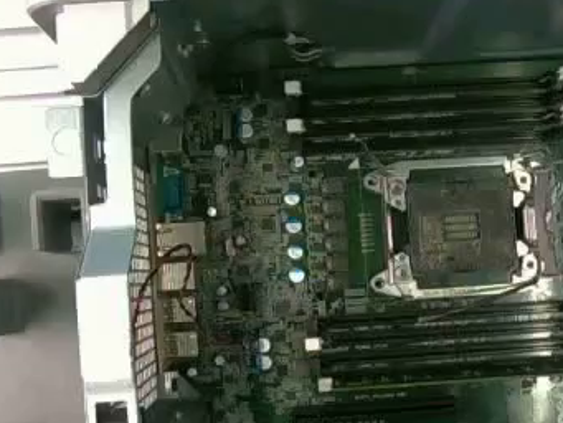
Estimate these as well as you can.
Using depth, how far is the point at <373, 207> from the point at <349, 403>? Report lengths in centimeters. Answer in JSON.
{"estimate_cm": 10.8}
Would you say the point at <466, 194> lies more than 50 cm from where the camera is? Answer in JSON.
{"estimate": false}
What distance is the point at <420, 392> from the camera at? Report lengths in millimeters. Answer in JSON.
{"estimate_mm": 350}
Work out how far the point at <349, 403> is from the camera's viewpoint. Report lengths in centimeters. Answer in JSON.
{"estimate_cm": 34.8}
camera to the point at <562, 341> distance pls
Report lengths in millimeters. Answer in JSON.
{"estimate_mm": 348}
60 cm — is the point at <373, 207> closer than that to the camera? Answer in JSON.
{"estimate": true}
